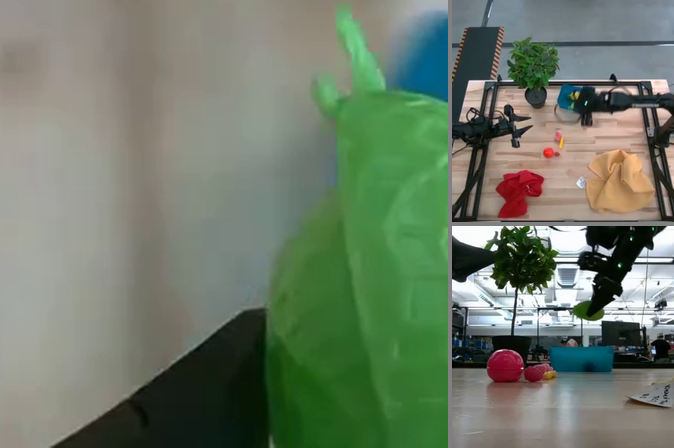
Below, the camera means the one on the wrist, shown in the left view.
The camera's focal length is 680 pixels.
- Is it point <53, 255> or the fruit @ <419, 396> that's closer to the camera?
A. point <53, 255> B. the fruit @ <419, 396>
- B
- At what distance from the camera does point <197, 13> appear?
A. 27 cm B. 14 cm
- A
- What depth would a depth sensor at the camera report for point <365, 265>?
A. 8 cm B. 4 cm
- A
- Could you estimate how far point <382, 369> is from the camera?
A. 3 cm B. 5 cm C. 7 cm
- C
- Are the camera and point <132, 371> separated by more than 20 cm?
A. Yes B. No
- A
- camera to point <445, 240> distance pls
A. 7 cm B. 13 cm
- A
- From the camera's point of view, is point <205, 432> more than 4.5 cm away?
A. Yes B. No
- A
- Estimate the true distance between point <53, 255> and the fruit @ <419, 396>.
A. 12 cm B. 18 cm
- B
